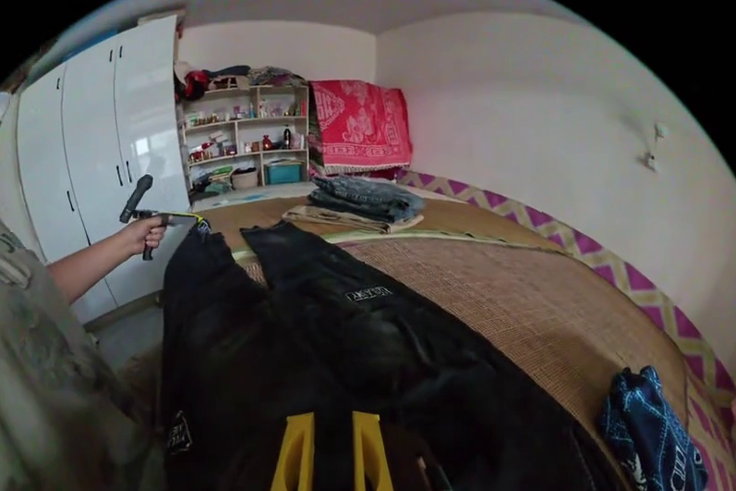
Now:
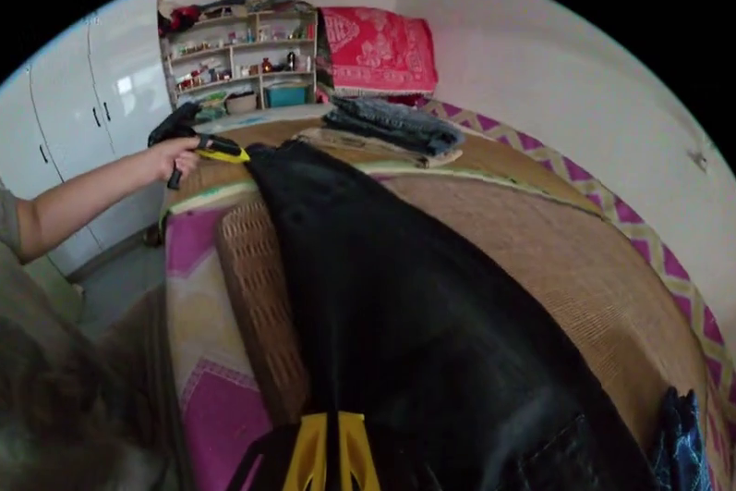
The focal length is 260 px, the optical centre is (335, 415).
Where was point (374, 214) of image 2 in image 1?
[335, 271]
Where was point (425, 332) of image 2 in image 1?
[359, 339]
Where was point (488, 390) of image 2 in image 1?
[406, 369]
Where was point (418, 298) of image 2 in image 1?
[358, 320]
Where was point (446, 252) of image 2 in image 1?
[387, 292]
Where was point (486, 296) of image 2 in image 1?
[414, 316]
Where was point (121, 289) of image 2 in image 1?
[133, 343]
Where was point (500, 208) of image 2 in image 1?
[447, 257]
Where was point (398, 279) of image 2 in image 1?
[345, 310]
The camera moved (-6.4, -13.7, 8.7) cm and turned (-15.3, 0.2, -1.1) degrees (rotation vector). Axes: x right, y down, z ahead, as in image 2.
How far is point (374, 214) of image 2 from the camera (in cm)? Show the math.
Same point in image 1: (335, 271)
Lens distortion: too large to triangulate
Depth by eye ~ 39.1 cm
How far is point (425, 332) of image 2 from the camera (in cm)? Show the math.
Same point in image 1: (359, 339)
Lens distortion: small
With the camera's turn undone = (359, 339) rotated by (15.3, -0.2, 1.1) degrees = (363, 256)
Shift in y = 256 - 332 = -76 px
Pixels from centre = 256 - 415 = -159 px
Depth = (focal length * move down - pixels from centre * move ahead) / shift = (260 * (-13.7) - (-159) * 8.7) / (-76) = (-3562 - (-1383.3)) / (-76) = -2178.7 / (-76) = 28.7 cm
